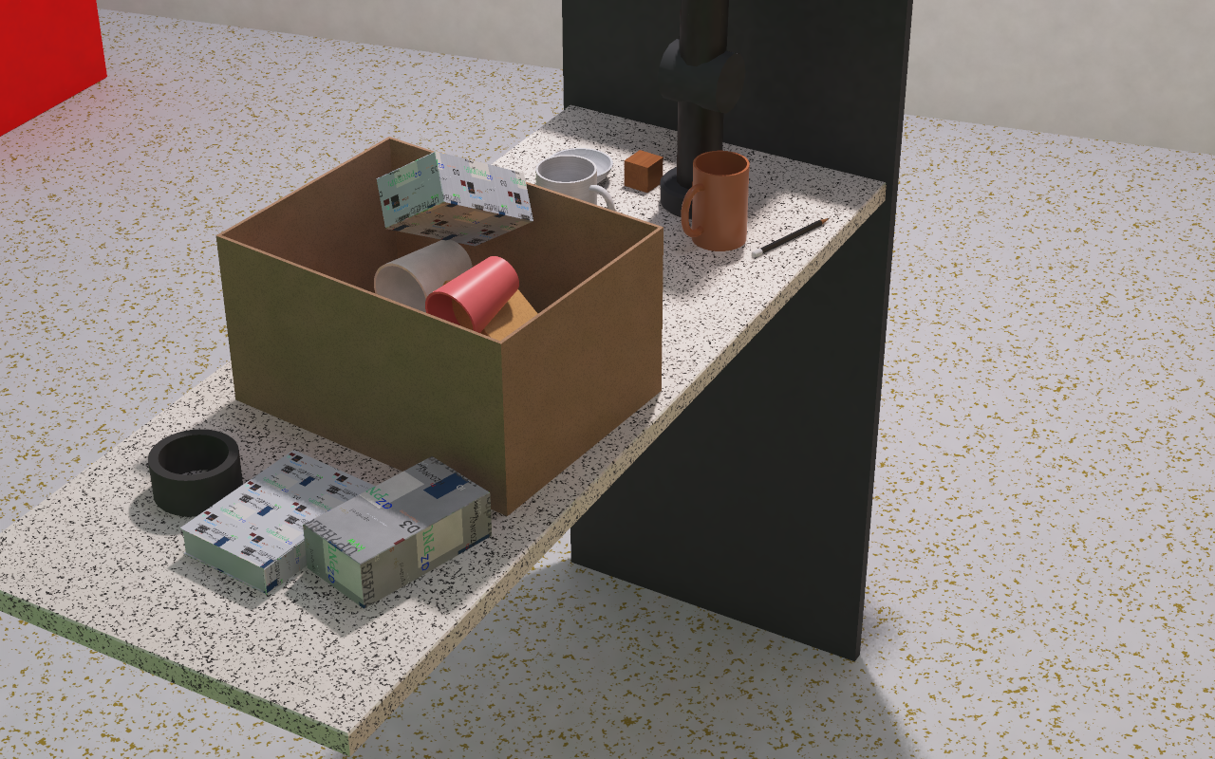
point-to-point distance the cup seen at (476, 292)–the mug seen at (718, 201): 0.5 metres
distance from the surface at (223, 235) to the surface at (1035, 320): 2.3 metres
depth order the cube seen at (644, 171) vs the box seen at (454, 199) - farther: The cube
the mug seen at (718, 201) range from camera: 2.7 metres
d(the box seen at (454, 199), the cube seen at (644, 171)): 0.6 metres
